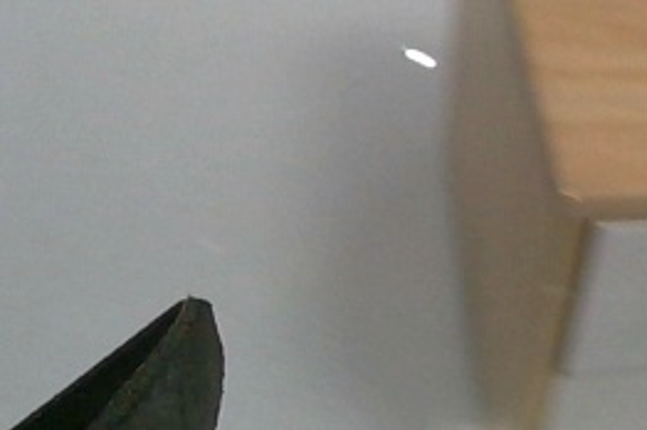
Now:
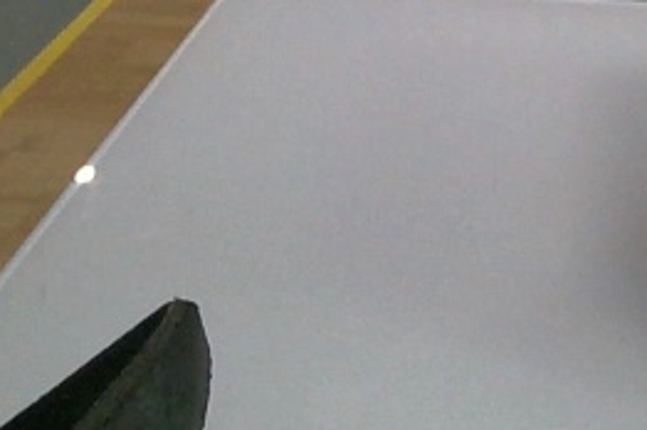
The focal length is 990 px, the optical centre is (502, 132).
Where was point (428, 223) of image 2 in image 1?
[91, 265]
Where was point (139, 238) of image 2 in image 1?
out of view
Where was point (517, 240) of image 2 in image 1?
[205, 279]
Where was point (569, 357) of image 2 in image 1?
out of view
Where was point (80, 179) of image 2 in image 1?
out of view
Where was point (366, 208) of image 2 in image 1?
[9, 251]
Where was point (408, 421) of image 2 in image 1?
out of view
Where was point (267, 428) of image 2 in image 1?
out of view
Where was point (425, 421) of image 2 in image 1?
out of view
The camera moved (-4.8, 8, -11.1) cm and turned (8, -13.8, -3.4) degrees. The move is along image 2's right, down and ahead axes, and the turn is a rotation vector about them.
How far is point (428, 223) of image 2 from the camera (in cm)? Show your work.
Same point in image 1: (91, 265)
Lens distortion: small
Corrected for the turn = (91, 265) rotated by (-8, 13.8, 3.4) degrees = (332, 379)
Shift in y = 379 - 223 = 156 px
Pixels from centre = 379 - 132 = 247 px
Depth = (focal length * move down - pixels from centre * move ahead) / shift = (990 * 8 - 247 * (-11.1)) / 156 = (7920 - (-2741.7)) / 156 = 10661.7 / 156 = 68.3 cm
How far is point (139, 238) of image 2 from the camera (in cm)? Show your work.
Same point in image 1: out of view, so can't triangulate
Depth by eye: about 66.1 cm
